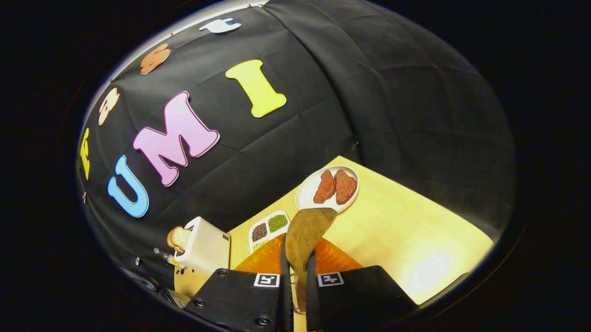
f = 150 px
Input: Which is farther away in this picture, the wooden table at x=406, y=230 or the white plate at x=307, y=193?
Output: white plate
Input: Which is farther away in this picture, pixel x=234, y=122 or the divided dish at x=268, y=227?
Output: pixel x=234, y=122
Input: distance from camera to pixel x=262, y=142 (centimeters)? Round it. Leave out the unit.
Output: 59
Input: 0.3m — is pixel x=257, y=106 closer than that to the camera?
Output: no
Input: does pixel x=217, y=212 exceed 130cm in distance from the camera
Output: no
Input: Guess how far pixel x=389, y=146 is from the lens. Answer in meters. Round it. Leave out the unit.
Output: 0.67
